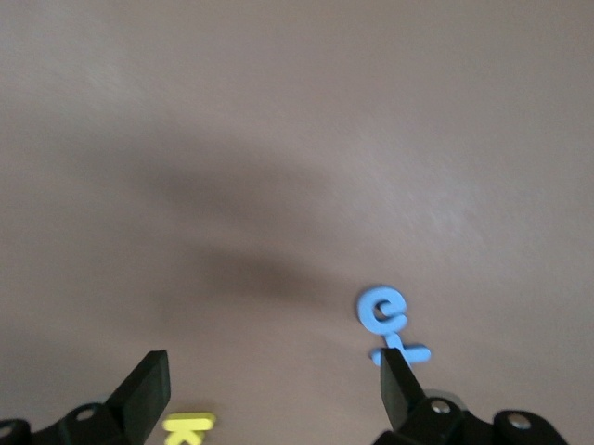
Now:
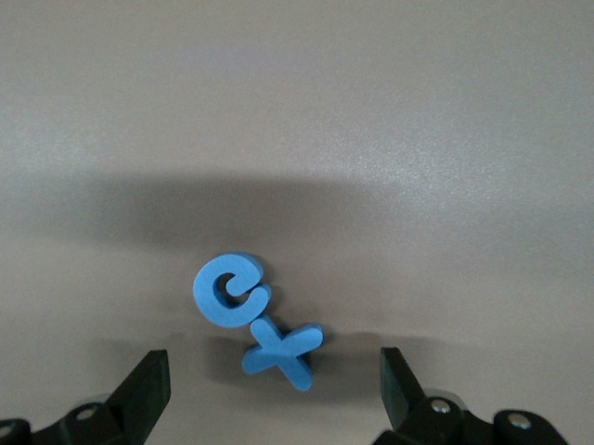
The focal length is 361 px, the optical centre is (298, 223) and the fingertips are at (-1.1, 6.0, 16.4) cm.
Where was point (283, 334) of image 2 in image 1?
[402, 346]
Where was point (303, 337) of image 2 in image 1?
[419, 352]
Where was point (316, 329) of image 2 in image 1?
[426, 348]
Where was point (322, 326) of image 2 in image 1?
[429, 347]
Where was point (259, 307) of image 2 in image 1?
[397, 326]
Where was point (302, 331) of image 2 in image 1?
[418, 348]
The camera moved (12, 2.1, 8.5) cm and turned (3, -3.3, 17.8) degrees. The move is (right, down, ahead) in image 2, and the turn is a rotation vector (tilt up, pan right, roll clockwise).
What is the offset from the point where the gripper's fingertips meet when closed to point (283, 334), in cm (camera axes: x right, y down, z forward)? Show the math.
Match in image 1: (402, 346)
Lens distortion: small
Corrected for the turn = (402, 346) rotated by (-3, 3.3, -17.8) degrees = (464, 327)
Parallax in x = 464 - 283 = 181 px
Pixels from centre = 464 - 298 = 166 px
Depth = (focal length * move right - pixels from centre * move ahead) / parallax = (361 * 12 - 166 * 8.5) / 181 = (4332 - 1411) / 181 = 2921 / 181 = 16.1 cm
Right of the camera = (x - centre x) * depth / focal length = (283 - 298) * 16.1 / 361 = -0.7 cm
Down from the camera = (y - centre y) * depth / focal length = (334 - 223) * 16.1 / 361 = 5.0 cm
From the fingertips = (right, down, depth) - fingertips = (-0.7, 5.0, 16.1) - (-1.1, 6.0, 16.4) = (0.4, -1.0, -0.3) cm
Would closing now pinch that exact spot? maybe
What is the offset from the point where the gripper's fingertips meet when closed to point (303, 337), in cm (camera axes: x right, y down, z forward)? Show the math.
Match in image 1: (419, 352)
Lens distortion: small
Corrected for the turn = (419, 352) rotated by (-3, 3.3, -17.8) degrees = (483, 328)
Parallax in x = 483 - 303 = 180 px
Pixels from centre = 483 - 298 = 185 px
Depth = (focal length * move right - pixels from centre * move ahead) / parallax = (361 * 12 - 185 * 8.5) / 180 = (4332 - 1572.5) / 180 = 2759.5 / 180 = 15.3 cm
Right of the camera = (x - centre x) * depth / focal length = (303 - 298) * 15.3 / 361 = 0.2 cm
Down from the camera = (y - centre y) * depth / focal length = (337 - 223) * 15.3 / 361 = 4.8 cm
From the fingertips = (right, down, depth) - fingertips = (0.2, 4.8, 15.3) - (-1.1, 6.0, 16.4) = (1.3, -1.2, -1.1) cm
Would closing now pinch that exact spot? maybe
